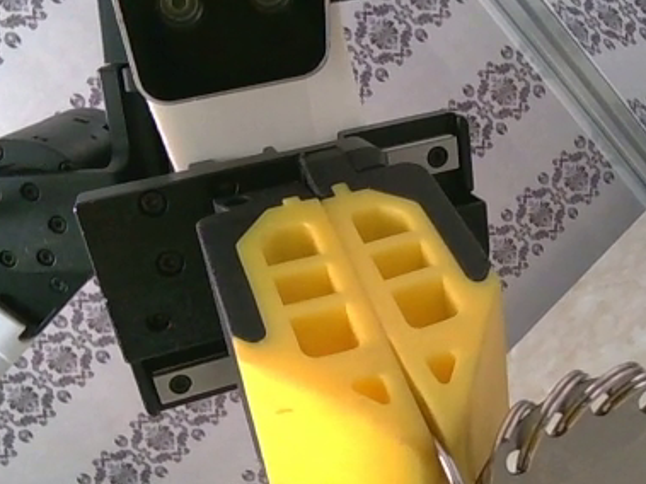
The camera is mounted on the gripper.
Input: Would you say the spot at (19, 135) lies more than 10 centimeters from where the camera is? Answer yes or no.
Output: Yes
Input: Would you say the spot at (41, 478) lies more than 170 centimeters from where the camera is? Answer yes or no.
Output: No
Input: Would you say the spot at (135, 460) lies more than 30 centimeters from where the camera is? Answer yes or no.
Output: Yes
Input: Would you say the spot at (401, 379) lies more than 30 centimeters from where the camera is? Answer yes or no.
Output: No
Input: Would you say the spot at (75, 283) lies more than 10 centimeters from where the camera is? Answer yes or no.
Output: Yes
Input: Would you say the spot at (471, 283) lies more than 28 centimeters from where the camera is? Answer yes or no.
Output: No
